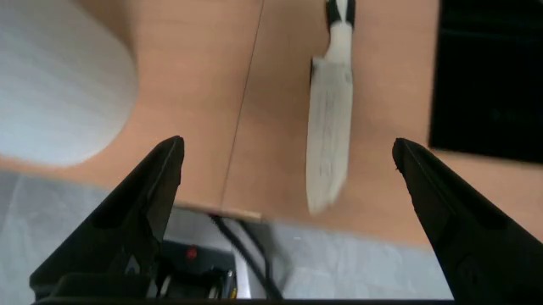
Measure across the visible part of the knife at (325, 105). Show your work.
Actual span ≈ 4.7 cm
Opposite edges: (310, 105), (351, 107)
Span in pixels = sqrt((351 - 310)^2 + (107 - 105)^2) = 41 px
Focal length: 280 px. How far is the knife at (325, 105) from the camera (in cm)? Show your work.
Depth = focal length * actual span / span in pixels = 280 * 4.7 / 41 = 32.1 cm
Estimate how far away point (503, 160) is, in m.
0.294
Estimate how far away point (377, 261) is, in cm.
102.2
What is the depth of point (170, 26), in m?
0.357
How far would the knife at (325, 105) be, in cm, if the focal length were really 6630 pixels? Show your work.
Depth = focal length * actual span / span in pixels = 6630 * 4.7 / 41 = 760.0 cm
